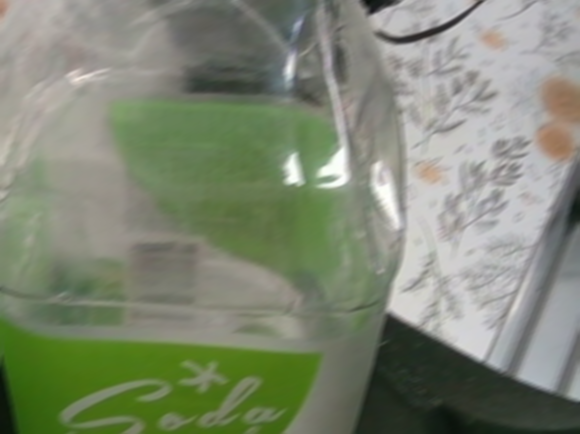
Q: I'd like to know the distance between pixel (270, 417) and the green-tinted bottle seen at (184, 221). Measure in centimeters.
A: 2.9 centimetres
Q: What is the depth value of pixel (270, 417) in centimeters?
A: 9.1 centimetres
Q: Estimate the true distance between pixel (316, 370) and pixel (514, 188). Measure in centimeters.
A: 41.2 centimetres
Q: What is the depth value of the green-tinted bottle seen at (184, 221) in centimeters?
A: 8.1 centimetres
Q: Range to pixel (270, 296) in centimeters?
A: 8.5 centimetres
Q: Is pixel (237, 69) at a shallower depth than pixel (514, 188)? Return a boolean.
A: true
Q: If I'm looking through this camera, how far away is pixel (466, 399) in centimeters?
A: 8.3 centimetres
